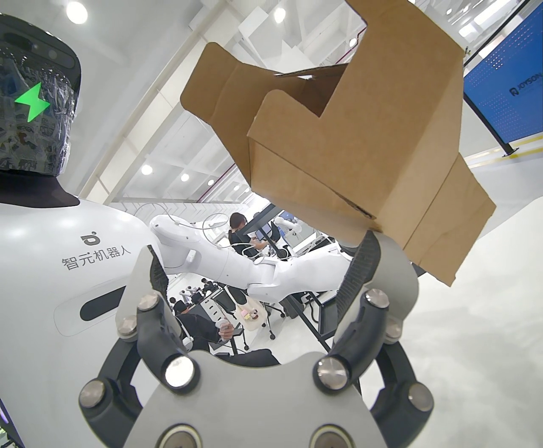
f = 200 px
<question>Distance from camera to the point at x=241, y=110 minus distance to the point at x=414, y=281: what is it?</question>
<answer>3.5 centimetres behind.</answer>
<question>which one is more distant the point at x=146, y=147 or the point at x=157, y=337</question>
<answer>The more distant is the point at x=146, y=147.</answer>
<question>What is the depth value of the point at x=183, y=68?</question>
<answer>Looks like 331.9 centimetres.</answer>
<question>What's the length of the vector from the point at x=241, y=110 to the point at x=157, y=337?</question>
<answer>approx 11.3 centimetres</answer>
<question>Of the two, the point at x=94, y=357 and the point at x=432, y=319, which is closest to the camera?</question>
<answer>the point at x=94, y=357</answer>
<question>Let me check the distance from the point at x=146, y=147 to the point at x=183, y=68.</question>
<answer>Around 151.5 centimetres, point to point.</answer>
